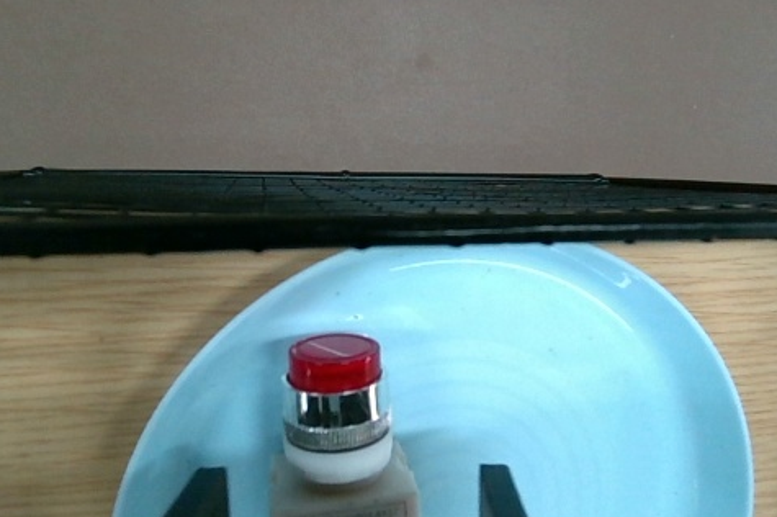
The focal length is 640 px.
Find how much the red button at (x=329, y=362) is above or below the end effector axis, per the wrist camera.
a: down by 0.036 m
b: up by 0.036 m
b
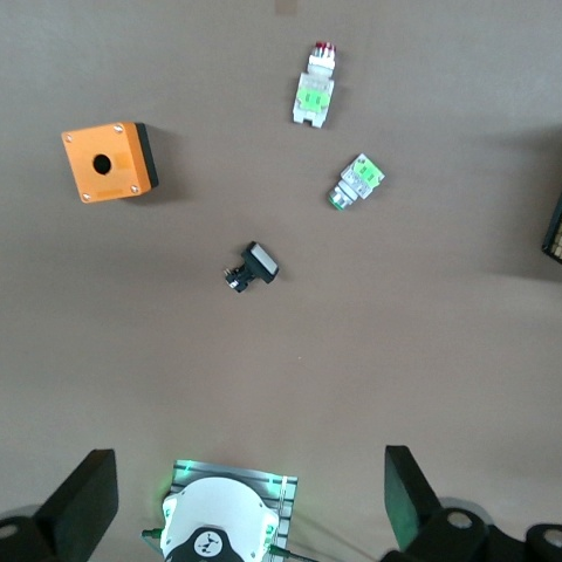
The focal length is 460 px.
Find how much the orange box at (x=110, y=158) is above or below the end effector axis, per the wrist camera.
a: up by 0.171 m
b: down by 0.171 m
a
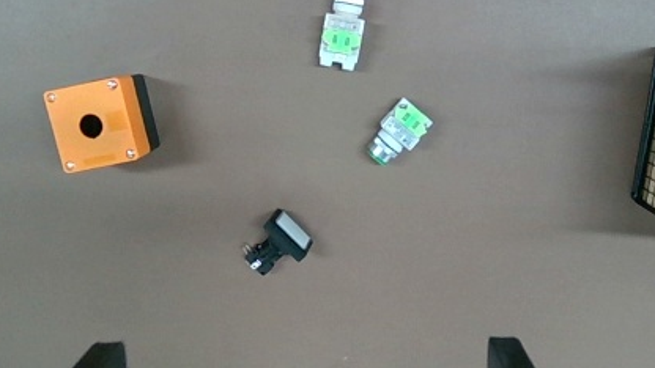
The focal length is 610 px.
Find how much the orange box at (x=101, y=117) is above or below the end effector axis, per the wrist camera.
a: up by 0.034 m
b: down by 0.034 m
a
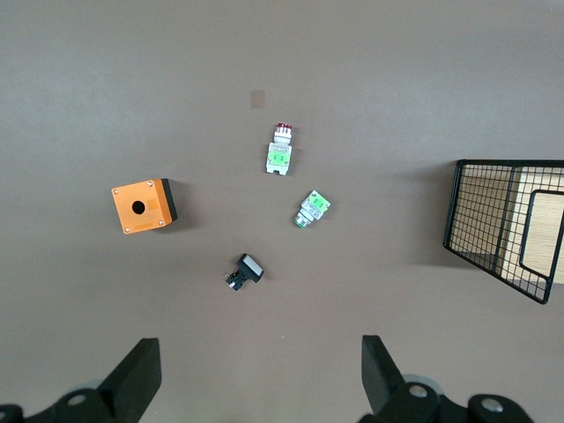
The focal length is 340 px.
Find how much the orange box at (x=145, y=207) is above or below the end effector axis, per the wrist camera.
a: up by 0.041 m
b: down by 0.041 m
a
